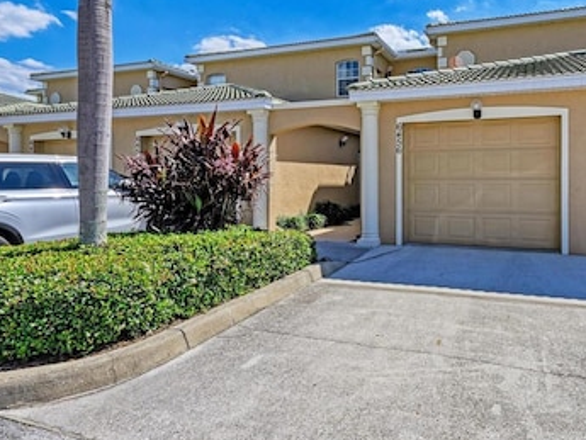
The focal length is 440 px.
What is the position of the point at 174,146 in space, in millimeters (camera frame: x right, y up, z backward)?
(-1579, 1065, -6568)

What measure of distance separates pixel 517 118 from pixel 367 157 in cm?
300

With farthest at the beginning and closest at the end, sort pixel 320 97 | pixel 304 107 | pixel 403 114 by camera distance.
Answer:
1. pixel 320 97
2. pixel 304 107
3. pixel 403 114

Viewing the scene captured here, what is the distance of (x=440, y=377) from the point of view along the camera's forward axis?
3.30m

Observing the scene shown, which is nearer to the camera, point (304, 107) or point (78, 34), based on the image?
point (78, 34)

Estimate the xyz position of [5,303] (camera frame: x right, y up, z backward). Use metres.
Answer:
(-2.01, -0.57, -3.80)

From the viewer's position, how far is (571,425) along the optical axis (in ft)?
8.34

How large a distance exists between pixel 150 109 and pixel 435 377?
11216 millimetres

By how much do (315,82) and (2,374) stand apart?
13.2 m

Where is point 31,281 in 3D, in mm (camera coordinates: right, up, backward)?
(-1942, -436, -3982)

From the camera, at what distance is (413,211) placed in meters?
8.51

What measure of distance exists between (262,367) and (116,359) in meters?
1.07

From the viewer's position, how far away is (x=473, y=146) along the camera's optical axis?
7787mm

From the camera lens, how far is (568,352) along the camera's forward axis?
3.47 m

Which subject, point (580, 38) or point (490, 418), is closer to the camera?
point (490, 418)

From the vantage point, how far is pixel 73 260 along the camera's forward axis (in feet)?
14.5

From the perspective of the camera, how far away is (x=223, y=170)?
6249 mm

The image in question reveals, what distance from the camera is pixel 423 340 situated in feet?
13.1

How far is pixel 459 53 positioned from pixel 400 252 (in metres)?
7.98

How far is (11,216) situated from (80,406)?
14.8 feet

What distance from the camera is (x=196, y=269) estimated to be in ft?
15.3

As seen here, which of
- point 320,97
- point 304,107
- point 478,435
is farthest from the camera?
point 320,97

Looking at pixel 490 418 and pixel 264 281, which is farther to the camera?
pixel 264 281
